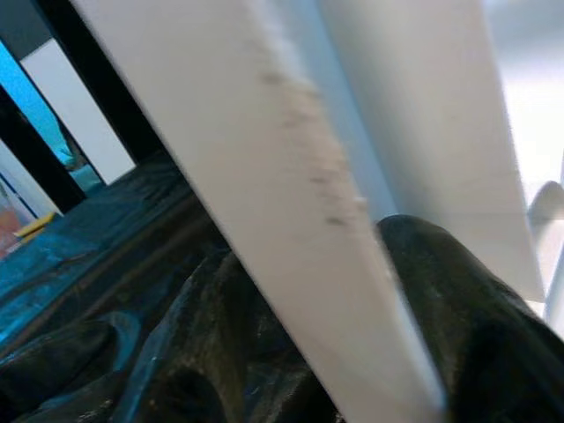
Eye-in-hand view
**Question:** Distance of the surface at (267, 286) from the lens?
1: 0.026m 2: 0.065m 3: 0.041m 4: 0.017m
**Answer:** 2

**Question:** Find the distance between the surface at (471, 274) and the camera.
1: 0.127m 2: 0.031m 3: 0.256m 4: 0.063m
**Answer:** 4

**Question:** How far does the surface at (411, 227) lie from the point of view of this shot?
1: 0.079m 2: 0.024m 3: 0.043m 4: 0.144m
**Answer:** 1

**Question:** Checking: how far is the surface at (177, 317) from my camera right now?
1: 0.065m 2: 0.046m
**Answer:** 1

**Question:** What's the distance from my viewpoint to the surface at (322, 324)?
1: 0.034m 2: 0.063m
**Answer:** 2

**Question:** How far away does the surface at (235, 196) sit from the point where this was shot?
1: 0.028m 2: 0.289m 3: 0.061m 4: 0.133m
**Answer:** 3

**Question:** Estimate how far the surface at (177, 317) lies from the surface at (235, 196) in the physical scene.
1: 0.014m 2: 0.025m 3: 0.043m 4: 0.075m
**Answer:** 2

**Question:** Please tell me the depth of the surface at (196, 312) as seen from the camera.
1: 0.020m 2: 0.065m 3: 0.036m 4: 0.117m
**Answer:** 2

